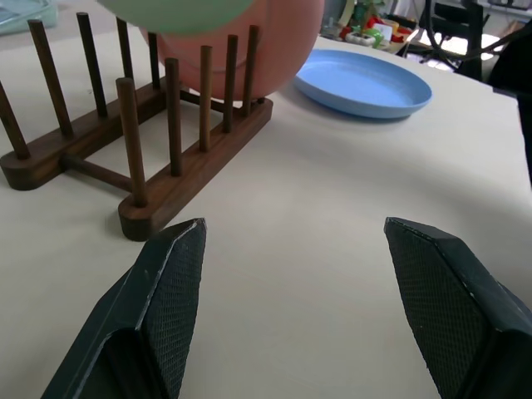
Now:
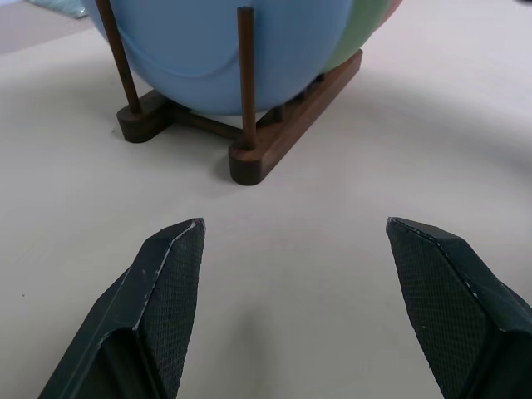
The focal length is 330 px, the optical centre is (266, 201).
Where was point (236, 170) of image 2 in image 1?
[127, 226]
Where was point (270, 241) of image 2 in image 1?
hidden
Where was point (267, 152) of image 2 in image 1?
[159, 209]
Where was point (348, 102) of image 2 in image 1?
[254, 153]
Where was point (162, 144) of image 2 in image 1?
[51, 193]
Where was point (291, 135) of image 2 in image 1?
[189, 188]
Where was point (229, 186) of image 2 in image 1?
[120, 242]
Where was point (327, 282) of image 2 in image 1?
[200, 349]
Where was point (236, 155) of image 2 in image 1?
[125, 212]
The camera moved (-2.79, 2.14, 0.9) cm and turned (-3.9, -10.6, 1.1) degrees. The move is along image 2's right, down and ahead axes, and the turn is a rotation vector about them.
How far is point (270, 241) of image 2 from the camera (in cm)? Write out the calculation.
Match in image 1: hidden, so can't triangulate
Depth ≈ 16.7 cm
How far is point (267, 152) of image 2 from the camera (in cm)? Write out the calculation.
Match in image 1: (159, 209)
Lens distortion: small
With the camera's turn undone = (159, 209) rotated by (3.9, 10.6, -1.1) degrees = (223, 188)
Disparity in x = 223 − 267 = -44 px
Pixels from centre = 223 − 266 = -43 px
Depth = (focal length × move right − pixels from centre × move ahead) / disparity = (330 × (-2.79) − (-43) × 0.9) / (-44) = (-920.7 − (-38.7)) / (-44) = -882 / (-44) = 20.0 cm
